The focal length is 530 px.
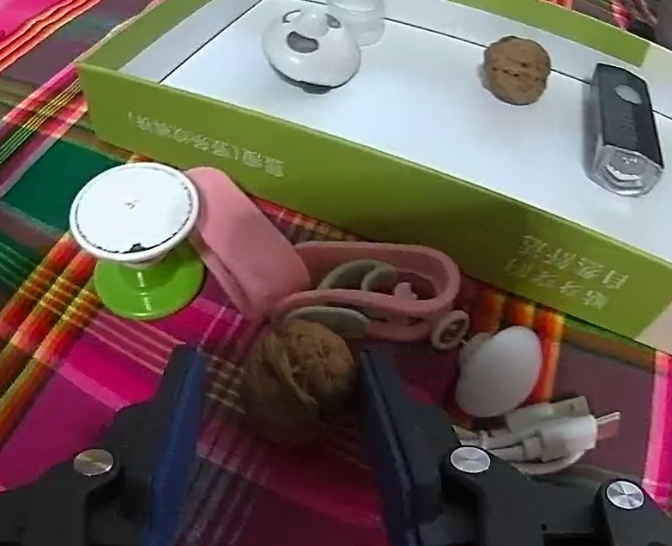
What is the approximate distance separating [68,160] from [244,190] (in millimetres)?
72

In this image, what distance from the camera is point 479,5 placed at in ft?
0.733

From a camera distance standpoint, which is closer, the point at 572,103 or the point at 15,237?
the point at 15,237

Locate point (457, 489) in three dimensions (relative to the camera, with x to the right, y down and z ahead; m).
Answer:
(0.020, 0.034, 0.077)

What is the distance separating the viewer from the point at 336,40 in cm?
20.3

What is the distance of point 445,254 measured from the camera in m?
0.142

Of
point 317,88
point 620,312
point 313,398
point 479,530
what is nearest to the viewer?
point 479,530

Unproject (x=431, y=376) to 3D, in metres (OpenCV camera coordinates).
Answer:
(0.026, 0.028, 0.140)

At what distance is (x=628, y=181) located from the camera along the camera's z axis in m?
0.179

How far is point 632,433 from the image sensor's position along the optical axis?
132mm

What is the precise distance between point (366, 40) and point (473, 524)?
8.34 inches

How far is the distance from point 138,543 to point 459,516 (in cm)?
4.8

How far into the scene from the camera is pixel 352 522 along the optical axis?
0.381ft

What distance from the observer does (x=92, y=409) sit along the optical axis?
0.125 m

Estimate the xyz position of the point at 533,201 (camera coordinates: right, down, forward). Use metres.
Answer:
(0.071, -0.024, 0.180)

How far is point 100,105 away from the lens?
0.535 feet

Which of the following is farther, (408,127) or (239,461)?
(408,127)

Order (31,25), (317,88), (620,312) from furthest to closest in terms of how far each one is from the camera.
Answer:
(31,25), (317,88), (620,312)

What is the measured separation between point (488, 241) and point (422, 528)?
8.9 cm

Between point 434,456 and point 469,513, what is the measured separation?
12mm

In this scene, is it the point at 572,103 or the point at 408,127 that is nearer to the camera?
the point at 408,127

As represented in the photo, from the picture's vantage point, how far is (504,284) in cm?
15.3

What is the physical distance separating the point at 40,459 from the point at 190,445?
5.3cm
